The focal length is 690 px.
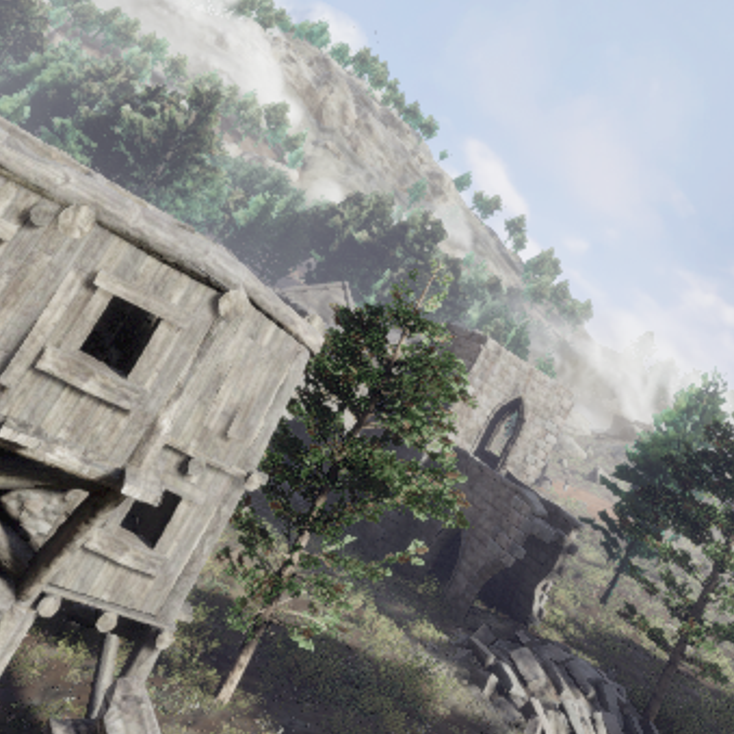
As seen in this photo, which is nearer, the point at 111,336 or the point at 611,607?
the point at 111,336

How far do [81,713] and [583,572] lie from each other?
26568mm

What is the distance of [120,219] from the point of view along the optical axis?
9.43 metres

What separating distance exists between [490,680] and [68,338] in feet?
55.0

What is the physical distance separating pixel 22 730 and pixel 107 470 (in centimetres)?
713

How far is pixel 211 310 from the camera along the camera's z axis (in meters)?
10.2

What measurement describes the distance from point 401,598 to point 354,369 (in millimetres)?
13574

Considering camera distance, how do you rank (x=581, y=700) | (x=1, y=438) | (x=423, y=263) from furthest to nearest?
(x=423, y=263), (x=581, y=700), (x=1, y=438)

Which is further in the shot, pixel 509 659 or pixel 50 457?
pixel 509 659

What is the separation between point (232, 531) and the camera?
26859 mm

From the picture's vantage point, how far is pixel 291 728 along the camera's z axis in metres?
17.0

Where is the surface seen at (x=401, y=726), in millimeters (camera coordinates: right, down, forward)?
(993, 8107, 17919)

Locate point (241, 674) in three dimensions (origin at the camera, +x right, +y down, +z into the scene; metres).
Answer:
(-2.56, 6.50, 17.23)

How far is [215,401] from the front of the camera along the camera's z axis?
1282 cm

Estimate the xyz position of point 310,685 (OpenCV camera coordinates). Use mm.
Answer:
(-1178, 7592, 19179)

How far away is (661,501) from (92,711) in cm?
1638

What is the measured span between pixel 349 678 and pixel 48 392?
43.7ft

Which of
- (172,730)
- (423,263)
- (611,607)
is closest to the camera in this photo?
(172,730)

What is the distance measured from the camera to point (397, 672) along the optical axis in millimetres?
20660

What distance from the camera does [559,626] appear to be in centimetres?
2825

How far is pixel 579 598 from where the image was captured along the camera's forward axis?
105ft

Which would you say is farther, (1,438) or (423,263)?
(423,263)

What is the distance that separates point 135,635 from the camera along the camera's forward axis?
13.7m
